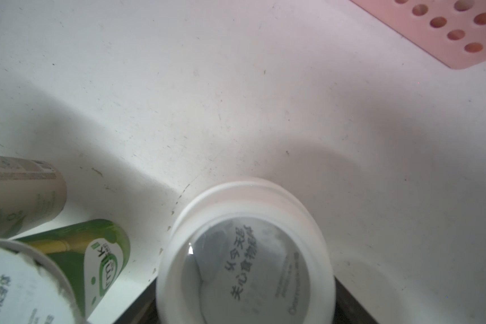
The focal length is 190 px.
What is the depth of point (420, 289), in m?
0.157
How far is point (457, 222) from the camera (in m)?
0.155
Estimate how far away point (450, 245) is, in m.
0.155
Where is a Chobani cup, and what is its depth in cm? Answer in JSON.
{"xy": [17, 188], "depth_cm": 11.7}
